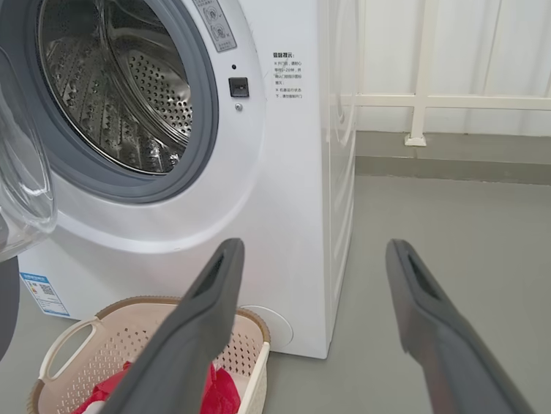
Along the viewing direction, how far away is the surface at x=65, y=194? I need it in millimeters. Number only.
563

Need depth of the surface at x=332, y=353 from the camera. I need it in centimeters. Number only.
60.5

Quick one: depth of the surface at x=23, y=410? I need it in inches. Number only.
23.2

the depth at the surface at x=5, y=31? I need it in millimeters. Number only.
453

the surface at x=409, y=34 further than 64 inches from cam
No.

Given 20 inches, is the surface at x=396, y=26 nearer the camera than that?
No.

